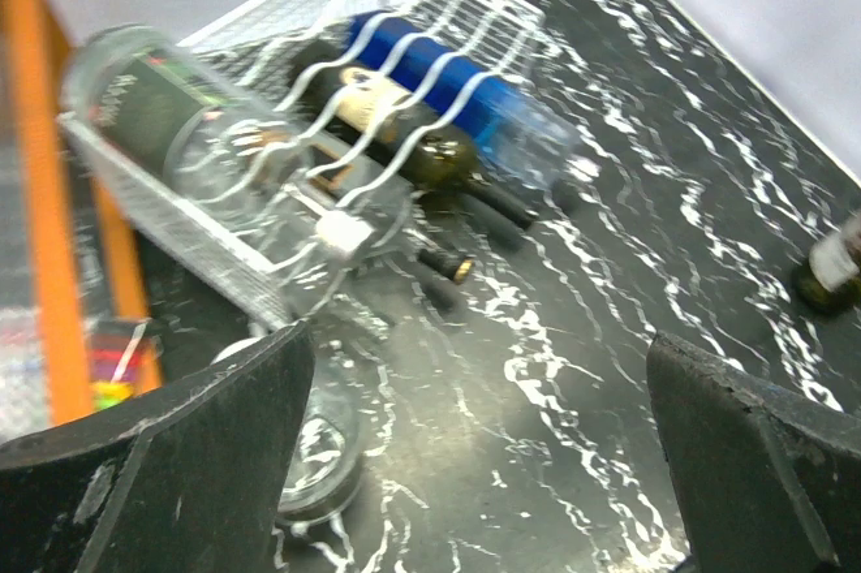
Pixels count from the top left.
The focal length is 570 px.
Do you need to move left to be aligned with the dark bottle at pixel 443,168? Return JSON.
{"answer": true}

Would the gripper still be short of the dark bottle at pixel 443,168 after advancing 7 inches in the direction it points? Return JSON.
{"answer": true}

